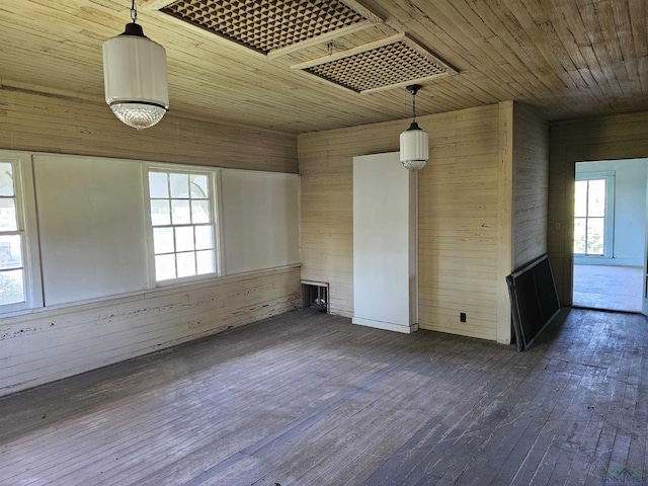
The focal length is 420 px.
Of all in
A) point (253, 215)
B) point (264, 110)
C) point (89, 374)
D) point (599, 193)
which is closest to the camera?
point (89, 374)

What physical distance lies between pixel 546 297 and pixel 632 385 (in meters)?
2.22

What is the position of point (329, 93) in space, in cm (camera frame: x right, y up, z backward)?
(6, 152, -424)

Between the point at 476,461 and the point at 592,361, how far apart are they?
2.37m

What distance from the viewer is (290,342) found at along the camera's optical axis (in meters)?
5.11

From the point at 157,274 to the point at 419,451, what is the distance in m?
3.46

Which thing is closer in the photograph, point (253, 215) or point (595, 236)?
point (253, 215)

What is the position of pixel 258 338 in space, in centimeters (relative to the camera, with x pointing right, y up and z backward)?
(-83, -122, -530)

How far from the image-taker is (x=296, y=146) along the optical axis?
6.64 m

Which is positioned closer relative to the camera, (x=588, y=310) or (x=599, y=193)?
(x=588, y=310)

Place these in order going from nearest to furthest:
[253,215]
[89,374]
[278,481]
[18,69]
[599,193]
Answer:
[278,481], [18,69], [89,374], [253,215], [599,193]

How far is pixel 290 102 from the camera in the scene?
4.60 metres

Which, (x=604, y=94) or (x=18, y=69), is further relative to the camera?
(x=604, y=94)

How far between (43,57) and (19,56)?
15 cm

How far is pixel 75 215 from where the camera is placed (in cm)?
410

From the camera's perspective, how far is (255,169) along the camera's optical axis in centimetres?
598

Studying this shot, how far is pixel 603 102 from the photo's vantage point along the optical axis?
5.05 m

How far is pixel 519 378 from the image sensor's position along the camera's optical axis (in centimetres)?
389

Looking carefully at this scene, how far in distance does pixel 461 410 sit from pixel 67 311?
375cm

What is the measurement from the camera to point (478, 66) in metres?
3.46

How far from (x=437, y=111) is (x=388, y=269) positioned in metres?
2.10

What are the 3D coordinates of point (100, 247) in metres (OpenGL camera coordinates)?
(-2.31, -0.05, -4.30)

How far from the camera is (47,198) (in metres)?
3.91
